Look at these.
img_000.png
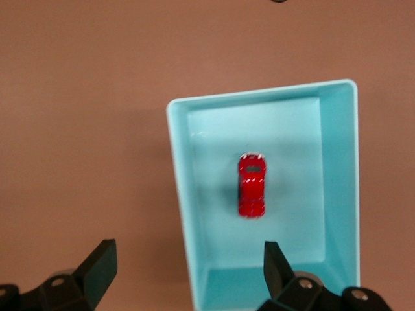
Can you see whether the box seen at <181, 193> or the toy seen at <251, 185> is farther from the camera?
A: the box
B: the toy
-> B
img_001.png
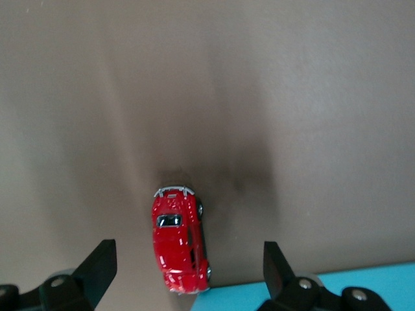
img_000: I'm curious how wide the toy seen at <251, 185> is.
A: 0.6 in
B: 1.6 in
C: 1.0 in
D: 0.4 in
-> B
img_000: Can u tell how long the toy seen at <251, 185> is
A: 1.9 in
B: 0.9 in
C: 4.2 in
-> C
